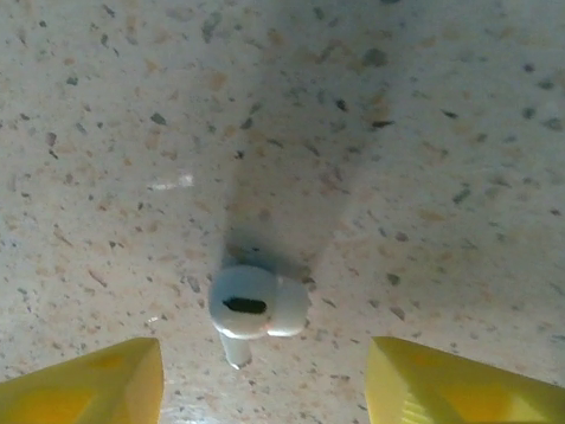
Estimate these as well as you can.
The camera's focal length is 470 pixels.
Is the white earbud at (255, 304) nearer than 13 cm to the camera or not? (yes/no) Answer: yes
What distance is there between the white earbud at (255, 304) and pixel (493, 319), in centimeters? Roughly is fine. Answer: 5 cm
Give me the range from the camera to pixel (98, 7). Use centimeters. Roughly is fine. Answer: 8 cm
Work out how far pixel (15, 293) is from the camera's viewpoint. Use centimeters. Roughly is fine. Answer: 13 cm
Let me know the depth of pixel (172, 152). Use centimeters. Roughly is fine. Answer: 9 cm
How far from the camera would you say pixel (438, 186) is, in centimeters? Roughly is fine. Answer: 8 cm
